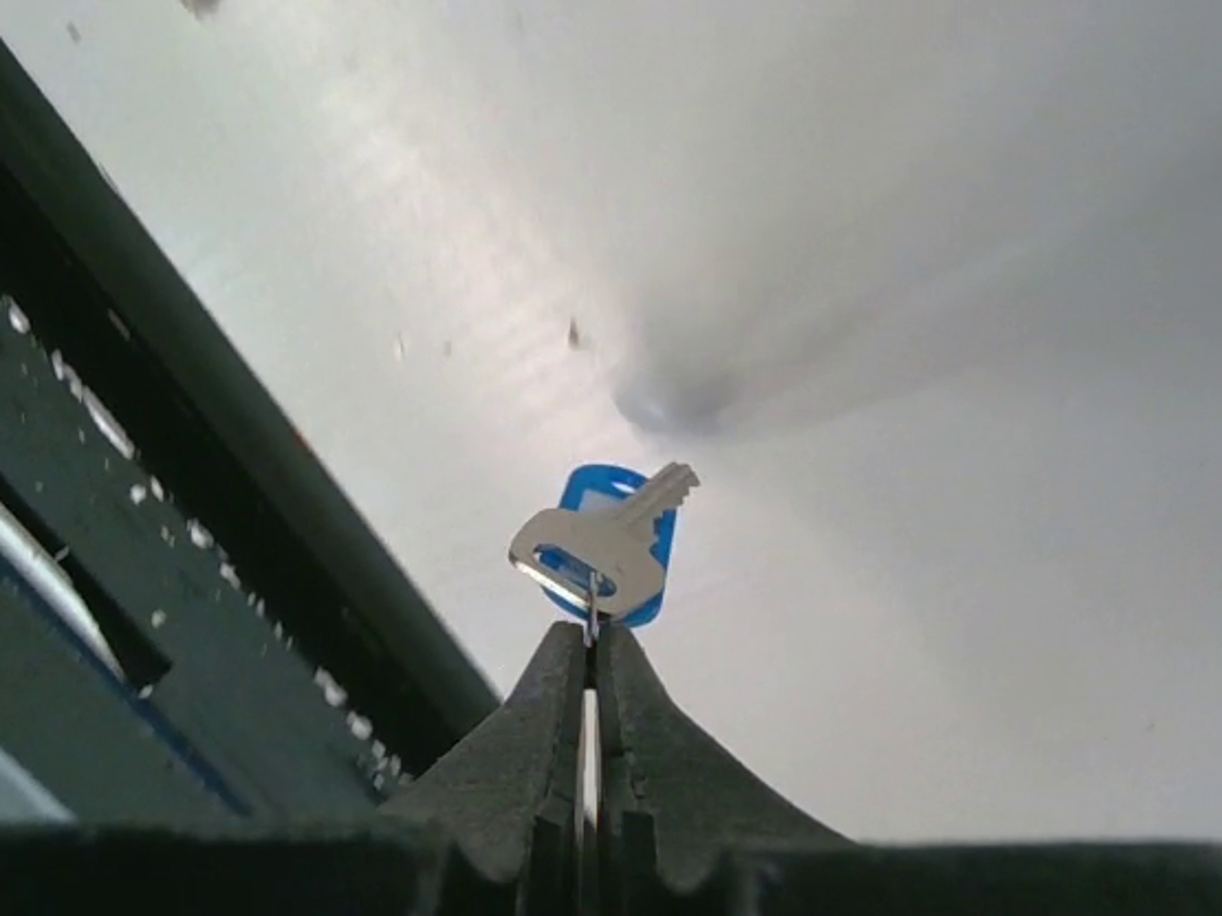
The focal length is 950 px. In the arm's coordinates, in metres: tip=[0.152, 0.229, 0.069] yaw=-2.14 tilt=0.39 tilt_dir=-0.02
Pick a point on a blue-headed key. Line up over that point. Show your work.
Blue-headed key: at (575, 549)
Where the gripper would land: (652, 458)
Offset right in the image ≈ -0.004 m
Offset up in the image ≈ 0.008 m (measured in the arm's xy plane; from this camera angle, the point appears below the landing spot)
Image right, in the arm's axes = (cos(yaw), sin(yaw)) = (cos(-2.14), sin(-2.14)) = (-0.539, -0.842)
Image up, in the arm's axes = (-sin(yaw), cos(yaw)) = (0.842, -0.539)
Move = offset right · image right + offset up · image up = -0.004 · (-0.539, -0.842) + 0.008 · (0.842, -0.539) = (0.009, -0.001) m
Target = tip + move = (0.152, 0.229) + (0.009, -0.001) = (0.161, 0.228) m
Length of the move = √(0.009² + (-0.001)²) = 0.009 m
Already lined up (within 0.02 m)? 0.009 < 0.02, so yes
